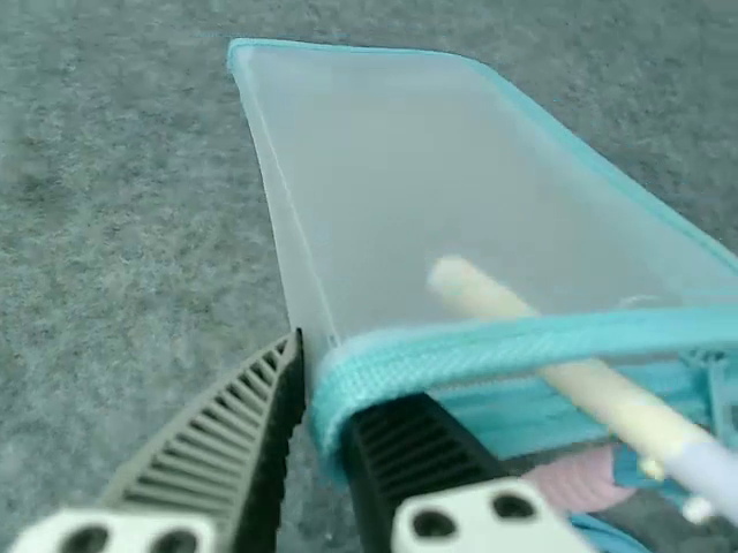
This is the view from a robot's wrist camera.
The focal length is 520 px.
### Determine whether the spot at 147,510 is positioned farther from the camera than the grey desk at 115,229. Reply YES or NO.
NO.

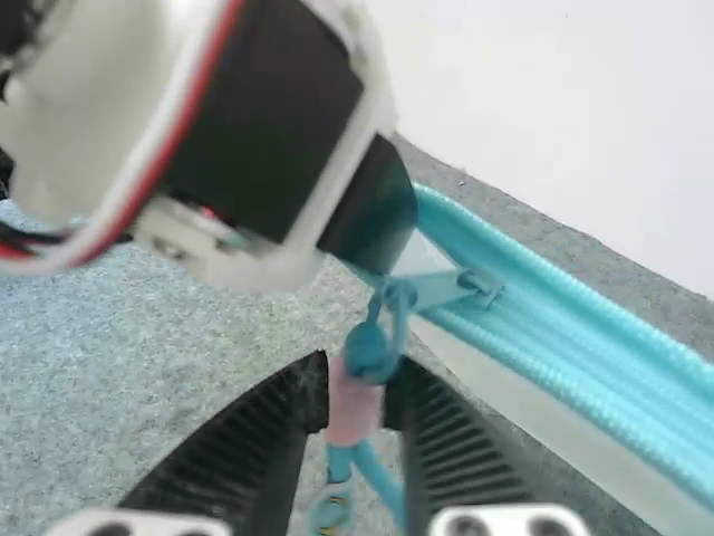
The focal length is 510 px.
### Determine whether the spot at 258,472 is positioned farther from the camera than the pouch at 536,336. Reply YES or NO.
NO.

